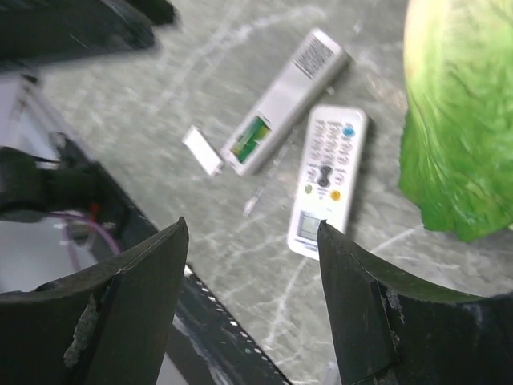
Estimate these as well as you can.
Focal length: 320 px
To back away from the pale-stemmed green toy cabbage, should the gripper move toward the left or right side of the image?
left
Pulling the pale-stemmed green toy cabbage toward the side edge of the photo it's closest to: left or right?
right
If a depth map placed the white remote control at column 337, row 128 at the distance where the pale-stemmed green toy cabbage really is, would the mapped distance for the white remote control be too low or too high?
too low
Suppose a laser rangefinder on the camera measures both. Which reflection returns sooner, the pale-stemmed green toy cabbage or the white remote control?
the pale-stemmed green toy cabbage
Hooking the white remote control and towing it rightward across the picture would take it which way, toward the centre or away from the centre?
away from the centre
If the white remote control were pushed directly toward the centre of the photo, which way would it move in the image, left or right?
left
